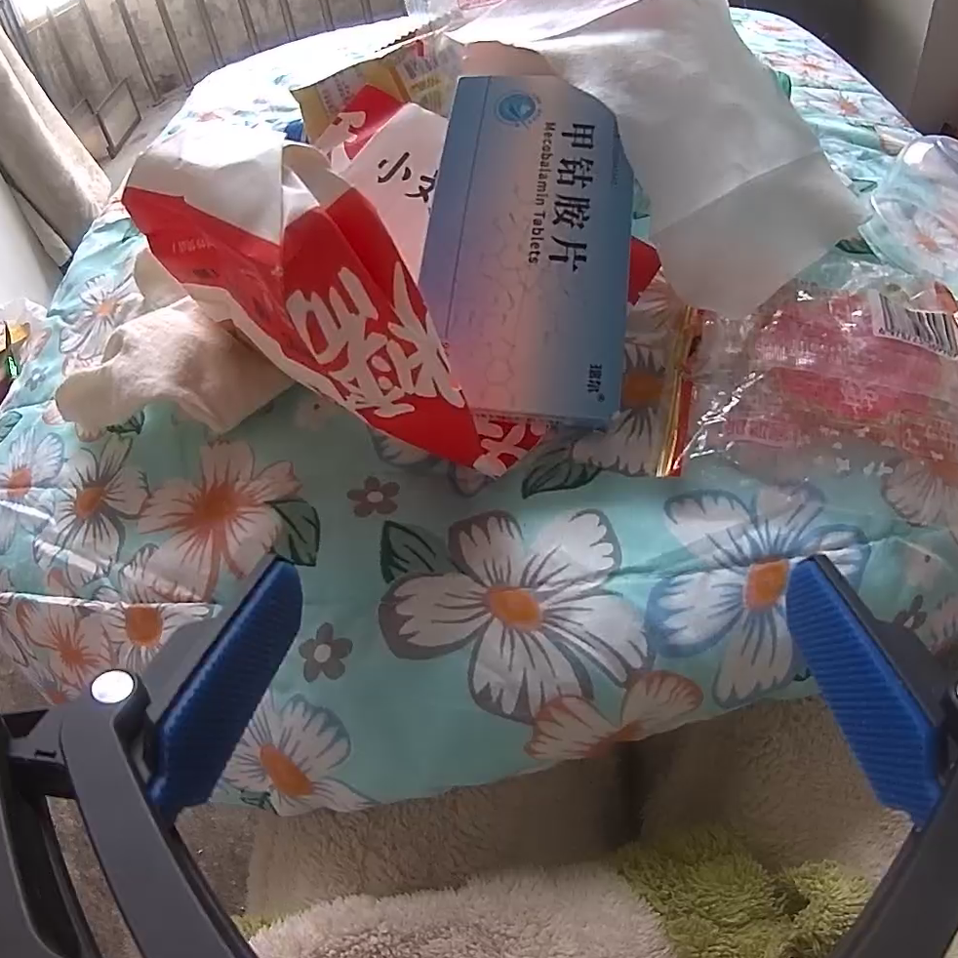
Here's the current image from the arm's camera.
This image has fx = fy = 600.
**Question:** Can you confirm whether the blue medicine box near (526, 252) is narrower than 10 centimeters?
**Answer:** Yes.

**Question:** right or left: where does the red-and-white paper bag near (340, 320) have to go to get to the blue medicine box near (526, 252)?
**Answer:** Right.

